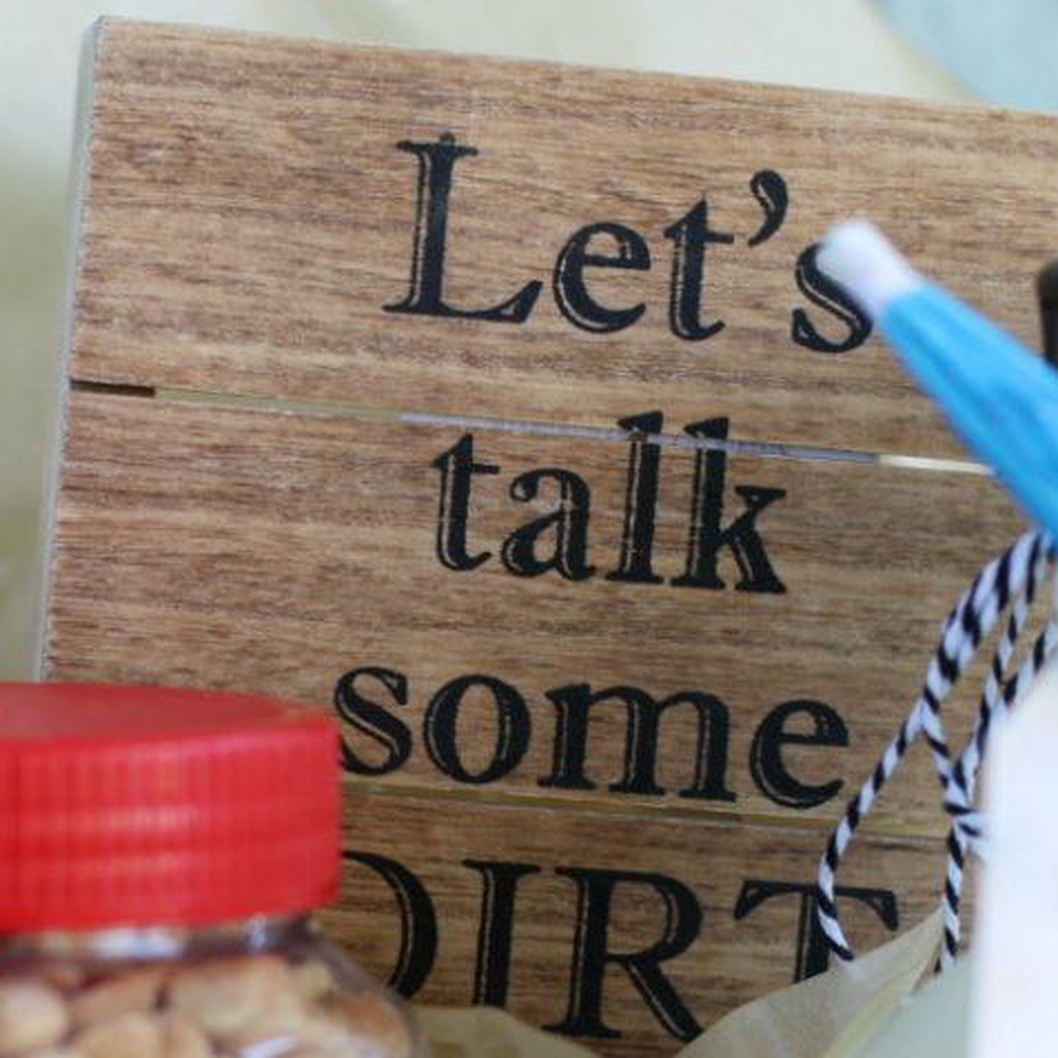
Prompt: Measure the width of the wood plank sign at (546, 475) from the image. Use centimeters. Answer in a sentence.
Response: It measures about 17.5 cm.

